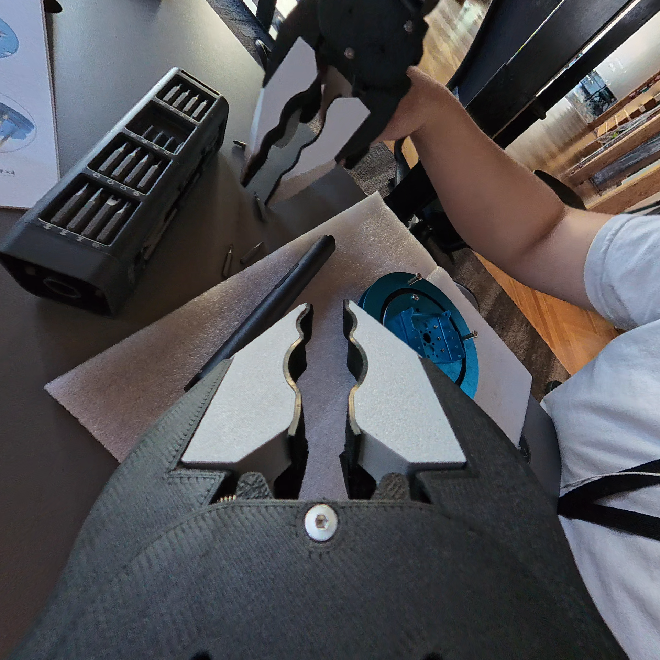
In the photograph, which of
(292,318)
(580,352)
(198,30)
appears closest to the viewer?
(292,318)

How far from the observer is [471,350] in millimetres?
239

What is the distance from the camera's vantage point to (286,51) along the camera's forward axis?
19.2 centimetres

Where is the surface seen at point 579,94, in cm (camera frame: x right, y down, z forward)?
(435.5, -412.1, 483.5)

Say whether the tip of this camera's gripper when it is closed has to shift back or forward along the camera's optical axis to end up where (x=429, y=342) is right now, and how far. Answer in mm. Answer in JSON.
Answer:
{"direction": "forward", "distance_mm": 65}

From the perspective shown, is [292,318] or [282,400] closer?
[282,400]

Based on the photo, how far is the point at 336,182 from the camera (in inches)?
11.26

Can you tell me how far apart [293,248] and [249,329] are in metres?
0.089

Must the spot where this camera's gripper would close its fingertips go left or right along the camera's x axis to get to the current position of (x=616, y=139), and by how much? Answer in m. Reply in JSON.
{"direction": "right", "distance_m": 4.696}

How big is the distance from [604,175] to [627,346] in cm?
712.0

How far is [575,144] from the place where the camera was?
493.2 centimetres

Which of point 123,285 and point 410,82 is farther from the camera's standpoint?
point 410,82

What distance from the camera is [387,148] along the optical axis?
1833 mm

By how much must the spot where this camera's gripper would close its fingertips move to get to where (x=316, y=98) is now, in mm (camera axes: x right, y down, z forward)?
(-10, -164, 61)

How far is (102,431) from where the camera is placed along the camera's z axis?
5.09 inches

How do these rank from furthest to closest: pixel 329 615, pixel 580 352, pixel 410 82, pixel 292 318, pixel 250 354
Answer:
pixel 580 352 → pixel 410 82 → pixel 292 318 → pixel 250 354 → pixel 329 615

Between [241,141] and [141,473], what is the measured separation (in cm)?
27.2

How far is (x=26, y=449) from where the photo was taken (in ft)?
0.385

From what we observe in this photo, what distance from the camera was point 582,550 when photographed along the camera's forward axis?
0.778 feet

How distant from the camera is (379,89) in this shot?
0.199 metres

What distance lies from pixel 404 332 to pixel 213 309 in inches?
5.31

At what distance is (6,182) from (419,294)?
0.271 metres

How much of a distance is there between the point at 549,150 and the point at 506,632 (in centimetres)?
584.9

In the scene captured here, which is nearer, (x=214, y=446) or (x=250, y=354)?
(x=214, y=446)

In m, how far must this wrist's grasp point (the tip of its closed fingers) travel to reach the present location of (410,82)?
0.178

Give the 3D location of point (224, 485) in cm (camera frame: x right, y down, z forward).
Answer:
(-2.3, 3.4, 6.1)

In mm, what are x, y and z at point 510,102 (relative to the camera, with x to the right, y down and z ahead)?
(305, -383, 467)
